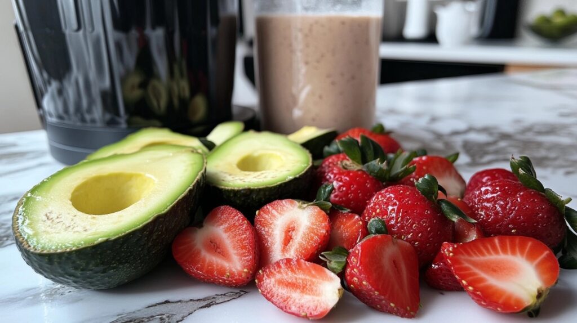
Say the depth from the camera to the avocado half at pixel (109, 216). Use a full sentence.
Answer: The distance from the camera to the avocado half at pixel (109, 216) is 30.0 centimeters.
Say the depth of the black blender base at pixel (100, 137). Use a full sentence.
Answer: The distance from the camera to the black blender base at pixel (100, 137) is 47.4 centimeters.
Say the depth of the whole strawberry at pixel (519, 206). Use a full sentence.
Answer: The distance from the camera to the whole strawberry at pixel (519, 206) is 32.4 centimeters.
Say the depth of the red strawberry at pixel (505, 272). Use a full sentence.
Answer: The distance from the camera to the red strawberry at pixel (505, 272) is 29.3 centimeters.
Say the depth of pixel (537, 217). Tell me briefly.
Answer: The distance from the camera to pixel (537, 217) is 32.1 centimeters.
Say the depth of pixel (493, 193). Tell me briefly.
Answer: The distance from the camera to pixel (493, 193) is 33.6 centimeters.
